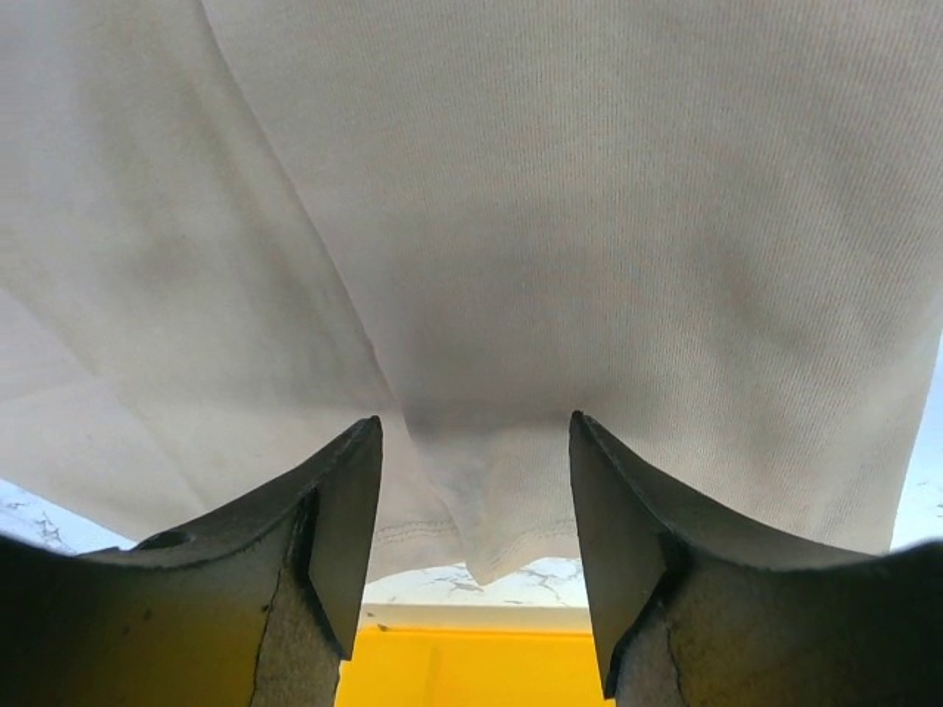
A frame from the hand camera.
How far are the pincers' tips from the wrinkled tan cloth at pixel (x=469, y=221) in centimeters? Number only.
5.5

